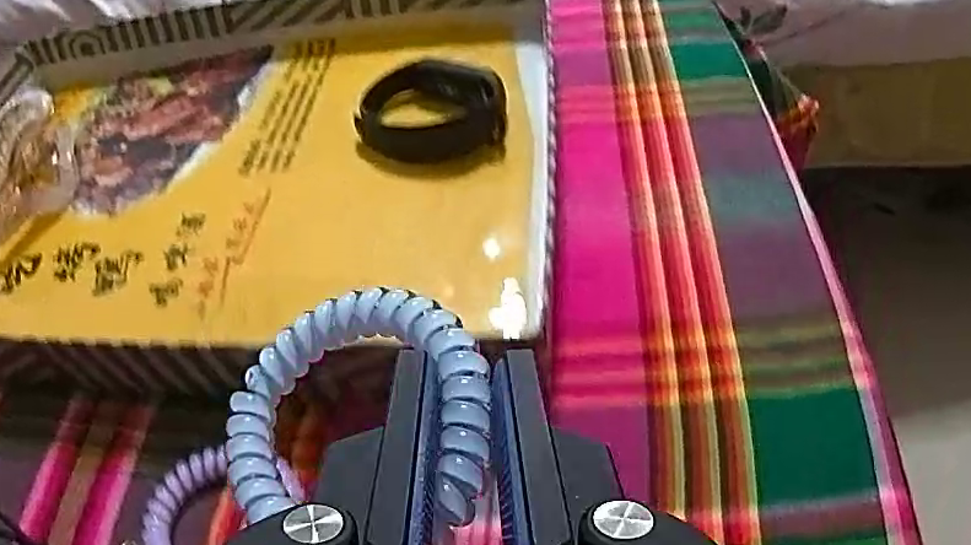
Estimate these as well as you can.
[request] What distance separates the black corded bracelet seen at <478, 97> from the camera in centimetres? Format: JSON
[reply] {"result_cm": 33.0}
